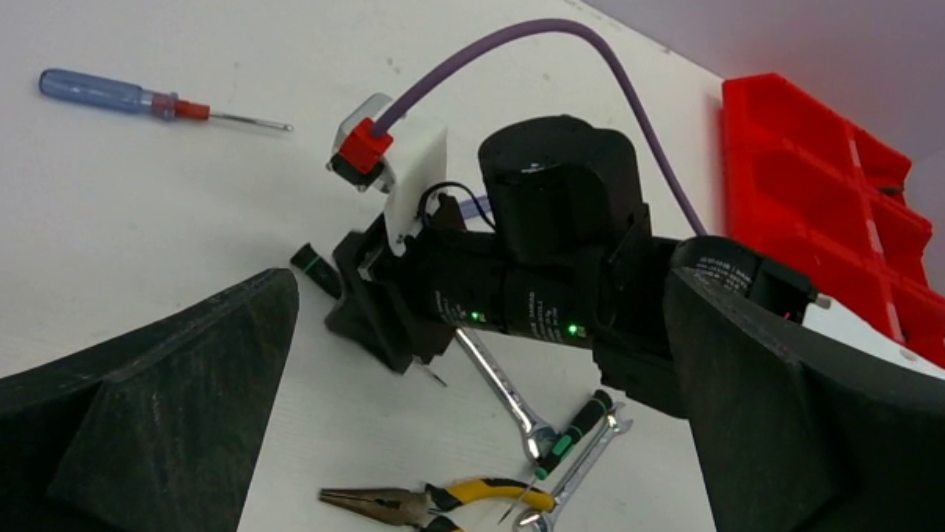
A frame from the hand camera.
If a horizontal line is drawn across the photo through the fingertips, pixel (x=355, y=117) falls above it.
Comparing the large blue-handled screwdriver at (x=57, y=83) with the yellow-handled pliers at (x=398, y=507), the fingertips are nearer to the yellow-handled pliers.
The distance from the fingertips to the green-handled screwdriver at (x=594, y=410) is 38.3 cm.
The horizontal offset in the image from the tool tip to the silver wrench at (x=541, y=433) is 3.6 cm to the right.
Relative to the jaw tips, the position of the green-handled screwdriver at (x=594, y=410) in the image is lower.
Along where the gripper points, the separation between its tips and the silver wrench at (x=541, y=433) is 8.6 cm.
